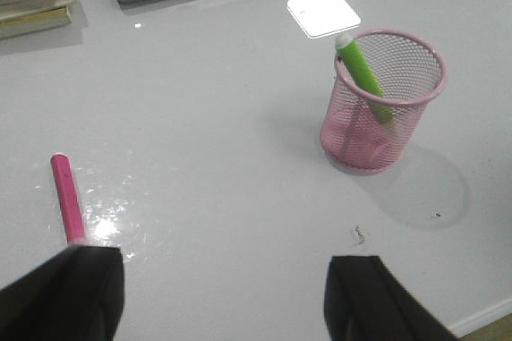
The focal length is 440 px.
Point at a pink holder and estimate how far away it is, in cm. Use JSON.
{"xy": [410, 70], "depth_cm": 38.7}
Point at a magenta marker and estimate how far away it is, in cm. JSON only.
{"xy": [60, 161], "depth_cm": 40.9}
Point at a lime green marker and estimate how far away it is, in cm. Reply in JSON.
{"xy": [348, 49], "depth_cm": 34.7}
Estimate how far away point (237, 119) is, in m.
0.456
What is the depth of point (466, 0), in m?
0.566
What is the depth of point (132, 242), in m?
0.380
